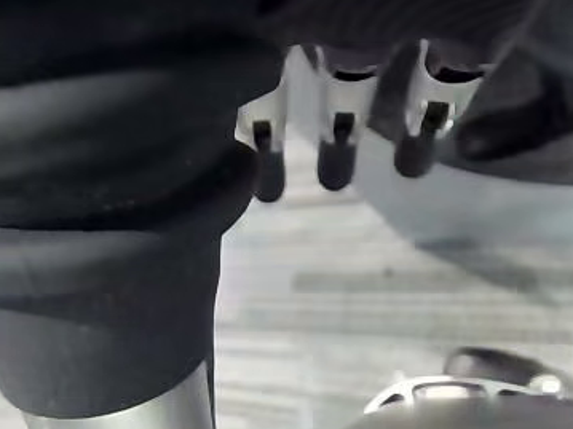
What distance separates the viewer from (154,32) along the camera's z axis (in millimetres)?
55

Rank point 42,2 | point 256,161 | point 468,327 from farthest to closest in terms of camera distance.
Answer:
point 468,327 → point 256,161 → point 42,2

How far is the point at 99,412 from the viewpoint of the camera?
7.4 centimetres

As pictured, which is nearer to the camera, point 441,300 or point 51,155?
point 51,155

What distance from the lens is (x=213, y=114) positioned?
63 millimetres

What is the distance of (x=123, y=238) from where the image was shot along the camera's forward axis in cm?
6.2

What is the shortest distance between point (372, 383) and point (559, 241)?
0.272 metres

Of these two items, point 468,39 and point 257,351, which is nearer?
point 468,39

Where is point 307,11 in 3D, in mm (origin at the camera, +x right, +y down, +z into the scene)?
(3, -31, 75)

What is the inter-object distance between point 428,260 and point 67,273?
1.858 ft

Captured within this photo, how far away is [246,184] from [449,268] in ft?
1.784

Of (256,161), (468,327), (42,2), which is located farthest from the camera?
(468,327)

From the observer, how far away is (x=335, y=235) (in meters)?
0.652

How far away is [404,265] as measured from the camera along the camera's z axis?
1.963 ft

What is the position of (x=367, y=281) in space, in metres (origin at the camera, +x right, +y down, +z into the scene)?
(0.107, 0.087, 0.615)

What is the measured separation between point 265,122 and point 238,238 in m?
0.595

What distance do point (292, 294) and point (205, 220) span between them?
1.982ft

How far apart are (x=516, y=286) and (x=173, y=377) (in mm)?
541

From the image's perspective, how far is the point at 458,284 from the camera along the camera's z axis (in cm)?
56.4

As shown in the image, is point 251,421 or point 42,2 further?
point 251,421

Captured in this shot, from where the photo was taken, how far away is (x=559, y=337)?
50.5 centimetres

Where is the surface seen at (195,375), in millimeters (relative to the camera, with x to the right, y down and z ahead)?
(-15, 28, 82)

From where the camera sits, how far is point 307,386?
0.619 m
